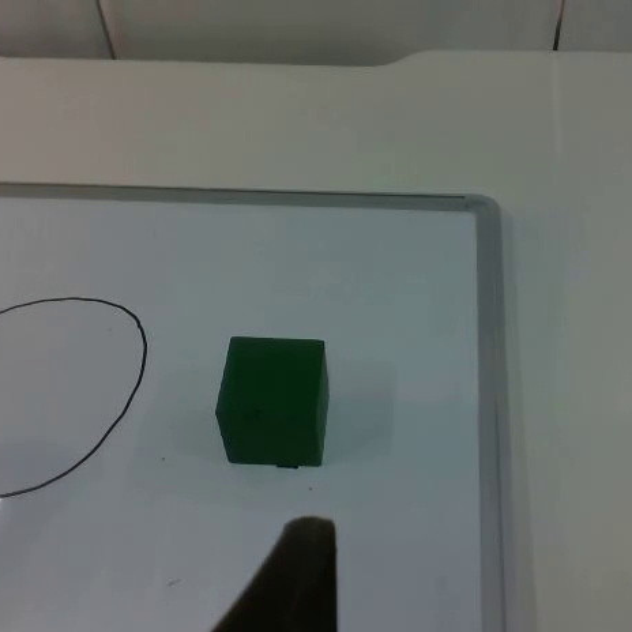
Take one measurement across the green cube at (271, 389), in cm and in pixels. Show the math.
Physical size ≈ 6.5 cm
Opposite edges: (269, 463), (274, 339)
Size in the image = √((274 - 269)² + (463 - 339)²) = 124 px
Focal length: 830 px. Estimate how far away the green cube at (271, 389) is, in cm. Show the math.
Distance from the camera = focal length × physical size / size in the image = 830 × 6.5 / 124 = 43.5 cm
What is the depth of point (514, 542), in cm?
40.8
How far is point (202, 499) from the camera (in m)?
0.43
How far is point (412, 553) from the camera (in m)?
0.40
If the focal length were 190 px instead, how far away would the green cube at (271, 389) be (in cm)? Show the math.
Distance from the camera = focal length × physical size / size in the image = 190 × 6.5 / 124 = 10.0 cm
